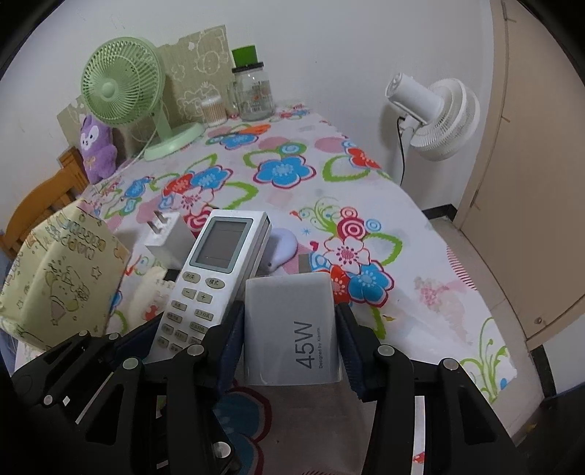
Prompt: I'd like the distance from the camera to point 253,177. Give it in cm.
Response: 28.6 cm

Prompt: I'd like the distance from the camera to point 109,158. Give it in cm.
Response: 43.2 cm

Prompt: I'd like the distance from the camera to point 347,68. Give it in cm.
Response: 49.1 cm

